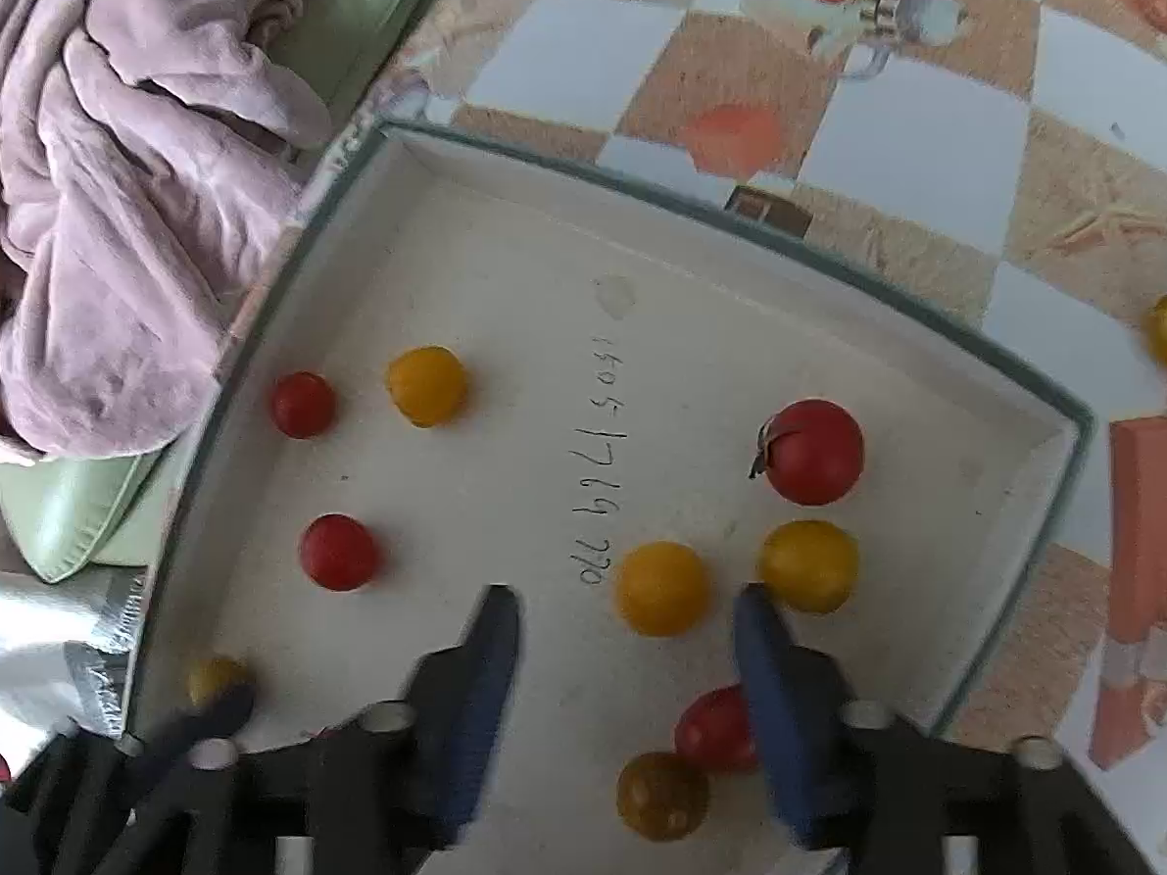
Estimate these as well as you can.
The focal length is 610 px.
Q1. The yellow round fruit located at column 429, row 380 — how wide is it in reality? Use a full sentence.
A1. A gripper closing on the yellow round fruit located at column 429, row 380 needs an opening of about 2.2 cm.

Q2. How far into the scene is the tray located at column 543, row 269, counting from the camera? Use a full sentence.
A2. From the viewpoint of this photo, the tray located at column 543, row 269 is 16.6 cm away.

